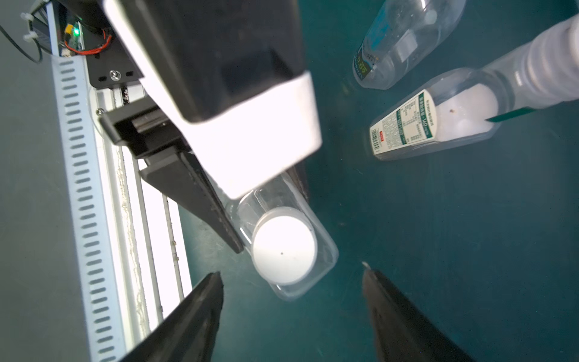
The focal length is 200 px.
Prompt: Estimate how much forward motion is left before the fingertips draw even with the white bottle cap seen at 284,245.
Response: 19 millimetres

